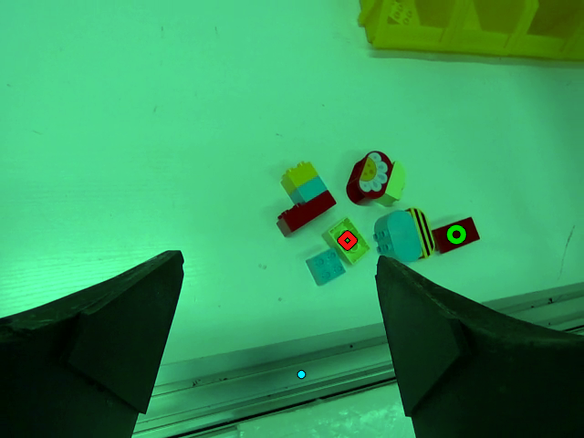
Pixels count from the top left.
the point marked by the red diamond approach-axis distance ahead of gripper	0.166 m
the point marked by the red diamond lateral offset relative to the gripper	Right by 0.069 m
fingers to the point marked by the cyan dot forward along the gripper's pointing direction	0.036 m
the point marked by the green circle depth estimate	0.453 m
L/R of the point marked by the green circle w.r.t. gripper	Right
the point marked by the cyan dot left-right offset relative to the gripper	Right by 0.016 m
